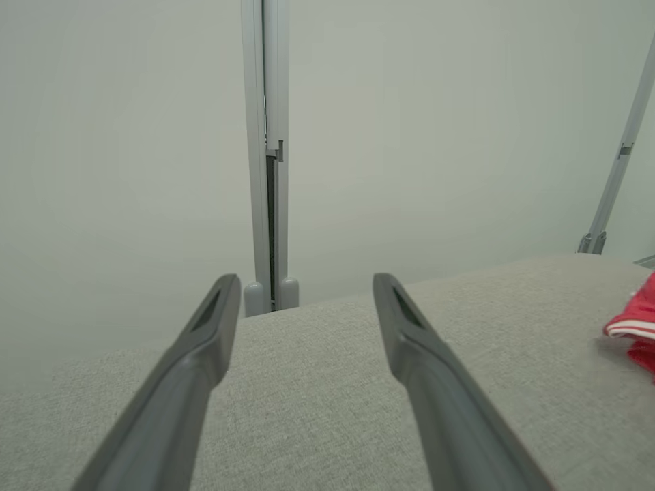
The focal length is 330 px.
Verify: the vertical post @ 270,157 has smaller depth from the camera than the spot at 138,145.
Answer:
No.
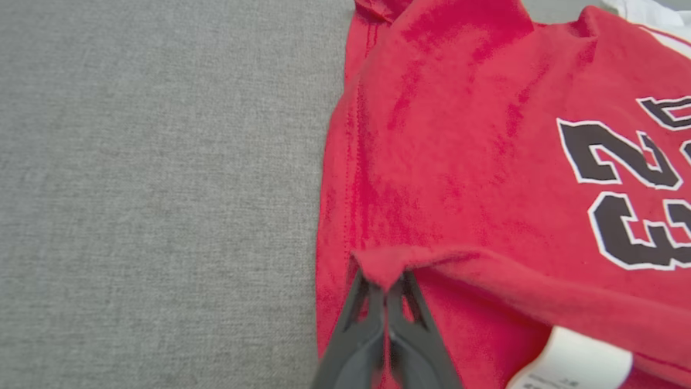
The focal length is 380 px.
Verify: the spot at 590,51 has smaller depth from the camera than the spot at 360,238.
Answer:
No.
